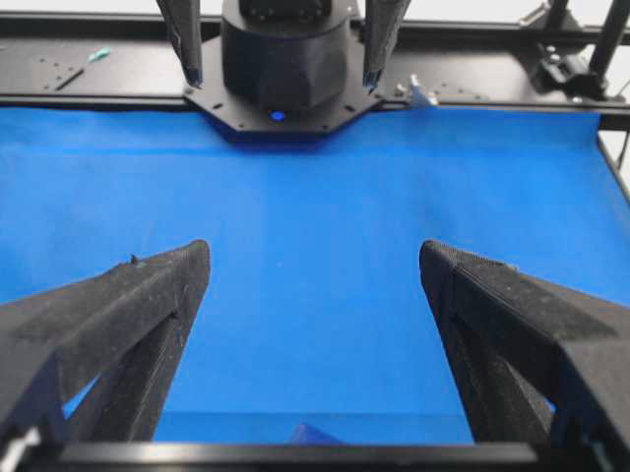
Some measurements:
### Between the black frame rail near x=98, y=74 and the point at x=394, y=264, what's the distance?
The vector from the black frame rail near x=98, y=74 to the point at x=394, y=264 has a length of 0.40 metres.

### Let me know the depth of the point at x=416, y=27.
The depth of the point at x=416, y=27 is 0.74 metres.

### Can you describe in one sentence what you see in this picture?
Two dark gripper fingers reach in over a bright blue surface, with a black robot base mounted on a metal rail behind it.

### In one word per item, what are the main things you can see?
Gripper, surface, base, rail

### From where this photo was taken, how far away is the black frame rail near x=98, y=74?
The image puts the black frame rail near x=98, y=74 at a depth of 0.68 metres.

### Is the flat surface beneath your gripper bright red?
No, it's blue.

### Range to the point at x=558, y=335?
Looking through the camera, the point at x=558, y=335 is about 0.09 metres away.

